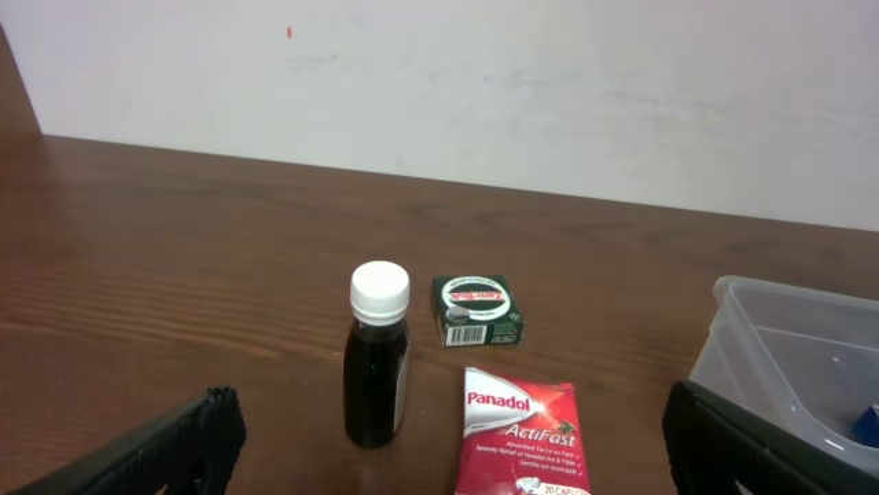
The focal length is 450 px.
<question>Right or left — which way should the gripper go to back away from the bottle?</question>
<answer>right</answer>
<question>Which way along the image's horizontal axis does the packet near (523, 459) need to go to meet the bottle? Reply with left or right.</question>
<answer>left</answer>
<question>If someone slid the packet over to the bottle, would it travel up or down in the frame?</question>
<answer>up</answer>
